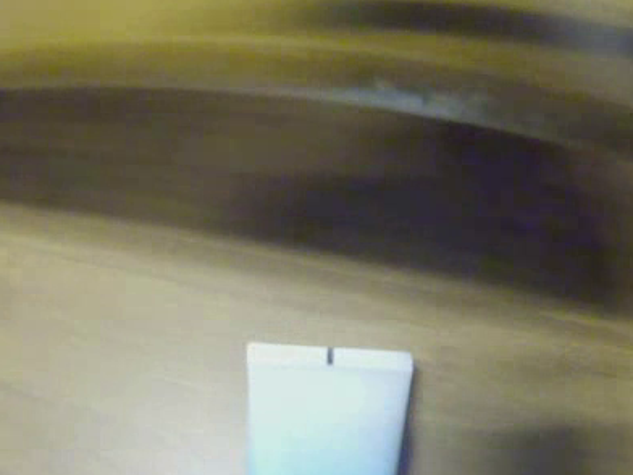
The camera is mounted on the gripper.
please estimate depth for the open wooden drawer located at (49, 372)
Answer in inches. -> approx. 7.1 inches
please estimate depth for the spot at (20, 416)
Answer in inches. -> approx. 6.7 inches
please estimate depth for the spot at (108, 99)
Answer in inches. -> approx. 9.8 inches
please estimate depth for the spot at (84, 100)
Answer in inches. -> approx. 9.9 inches
